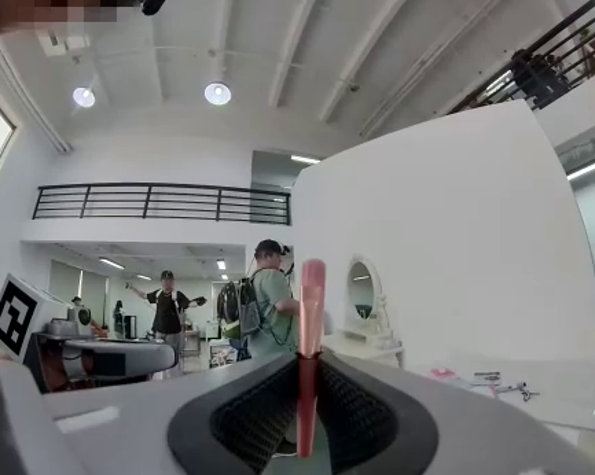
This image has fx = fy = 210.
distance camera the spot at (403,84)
4.157 meters
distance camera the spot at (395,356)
1.323 meters
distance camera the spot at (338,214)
2.532 meters
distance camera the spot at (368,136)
5.772 meters
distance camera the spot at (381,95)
4.650 meters
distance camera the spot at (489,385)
0.490 meters
